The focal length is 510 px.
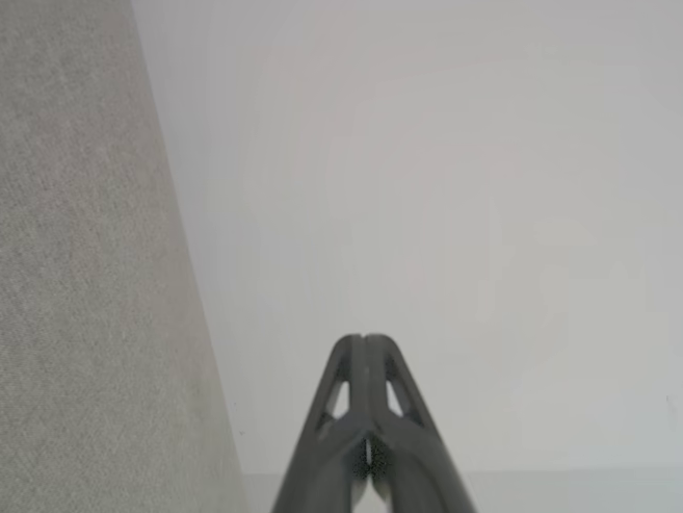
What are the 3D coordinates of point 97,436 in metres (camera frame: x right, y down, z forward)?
(-0.122, 0.090, 0.255)

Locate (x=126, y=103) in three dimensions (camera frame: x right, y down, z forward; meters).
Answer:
(-0.128, -0.090, 0.309)

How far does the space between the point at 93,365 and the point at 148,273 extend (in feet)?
0.263

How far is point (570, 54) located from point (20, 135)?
0.423 m

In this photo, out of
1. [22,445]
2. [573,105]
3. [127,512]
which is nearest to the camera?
[22,445]

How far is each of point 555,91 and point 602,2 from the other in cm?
8.0

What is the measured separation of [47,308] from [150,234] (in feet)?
0.370

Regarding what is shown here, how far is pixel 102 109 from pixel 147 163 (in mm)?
60

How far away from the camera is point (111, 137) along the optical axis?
0.288 meters

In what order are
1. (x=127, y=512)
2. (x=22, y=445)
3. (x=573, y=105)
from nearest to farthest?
(x=22, y=445) < (x=127, y=512) < (x=573, y=105)

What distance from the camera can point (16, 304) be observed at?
0.205 metres

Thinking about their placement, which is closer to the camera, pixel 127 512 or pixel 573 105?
pixel 127 512

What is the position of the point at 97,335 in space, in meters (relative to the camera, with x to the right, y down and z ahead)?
(-0.123, 0.040, 0.261)

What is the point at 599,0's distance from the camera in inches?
16.17

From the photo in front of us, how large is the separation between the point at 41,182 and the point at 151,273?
11.4cm

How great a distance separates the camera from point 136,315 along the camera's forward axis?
0.999 feet

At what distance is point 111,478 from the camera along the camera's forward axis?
26.7cm

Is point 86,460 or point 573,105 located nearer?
point 86,460

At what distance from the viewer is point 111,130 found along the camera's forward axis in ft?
0.946

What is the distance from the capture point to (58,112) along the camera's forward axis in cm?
24.0

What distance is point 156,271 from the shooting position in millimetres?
337

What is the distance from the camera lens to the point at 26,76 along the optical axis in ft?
0.719
